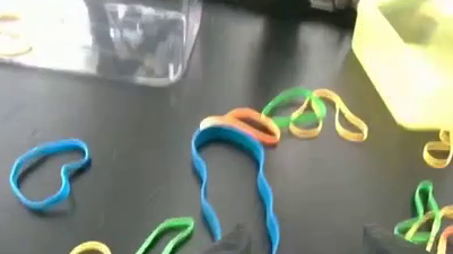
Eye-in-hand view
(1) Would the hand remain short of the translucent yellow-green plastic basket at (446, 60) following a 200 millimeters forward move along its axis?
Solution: Yes.
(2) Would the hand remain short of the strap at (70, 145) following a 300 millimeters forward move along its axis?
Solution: No.
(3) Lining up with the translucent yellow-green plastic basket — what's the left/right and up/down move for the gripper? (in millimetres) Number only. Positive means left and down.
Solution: [-208, -36]
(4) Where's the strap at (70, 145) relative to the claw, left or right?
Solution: left
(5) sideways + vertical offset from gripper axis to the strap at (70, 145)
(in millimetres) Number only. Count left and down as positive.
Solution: [174, 20]
